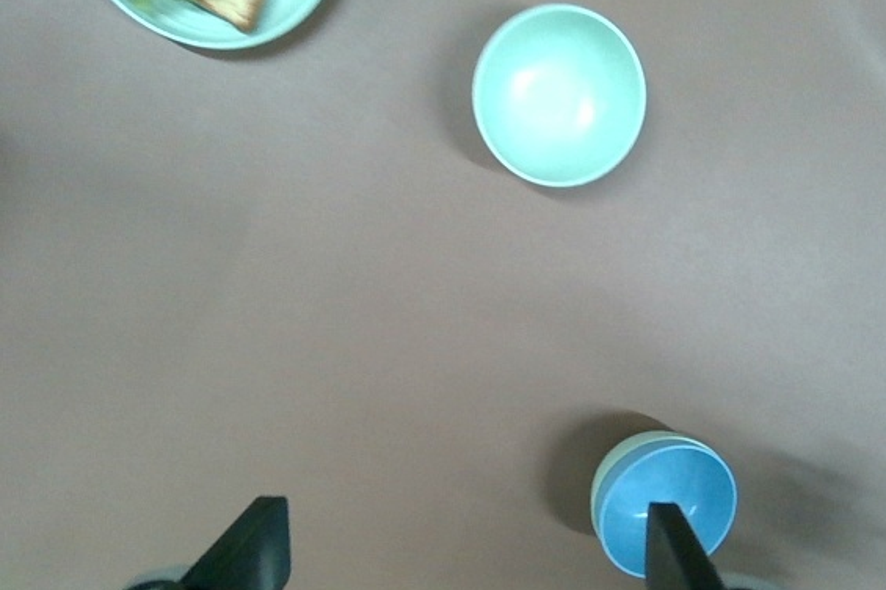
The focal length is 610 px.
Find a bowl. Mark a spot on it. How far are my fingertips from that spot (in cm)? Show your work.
Where the fingertips would meet: at (468, 534), depth ~ 16.4 cm
Bowl: at (559, 77), depth ~ 50.8 cm
Ahead = object depth - fingertip depth = 50.8 - 16.4 = 34.4 cm
Right of the fingertips ~ 5.4 cm
Down from the fingertips ~ -25.2 cm
Straight-line distance = sqrt(ahead**2 + right**2 + down**2) = sqrt(34.4**2 + 5.4**2 + (-25.2)**2) = 43.0 cm
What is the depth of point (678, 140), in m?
0.544
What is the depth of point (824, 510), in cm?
64.7
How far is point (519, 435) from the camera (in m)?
0.590
